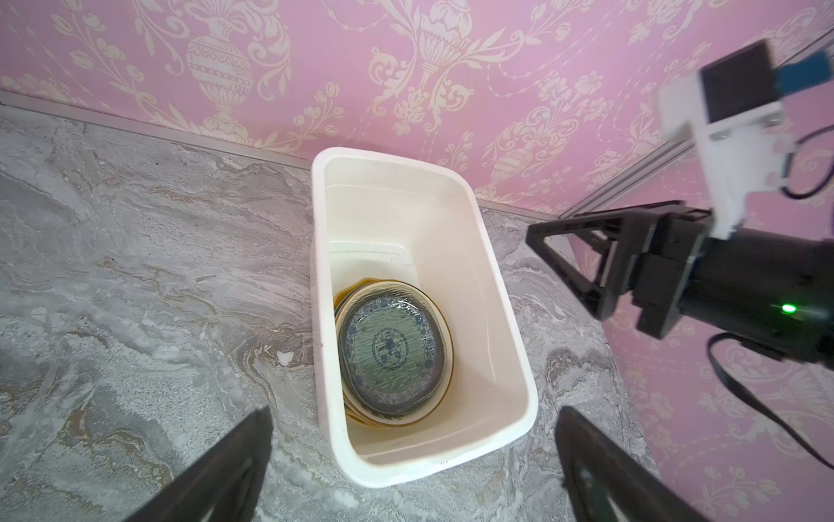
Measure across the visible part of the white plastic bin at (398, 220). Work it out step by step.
Real size ≈ 33.2 cm
Edge pixels: (347, 148), (447, 467)
Apparent size = √((447 - 347)² + (467 - 148)²) = 334 px
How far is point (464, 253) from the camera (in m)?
0.432
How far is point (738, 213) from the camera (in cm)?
16.5
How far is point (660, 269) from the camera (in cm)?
16.6
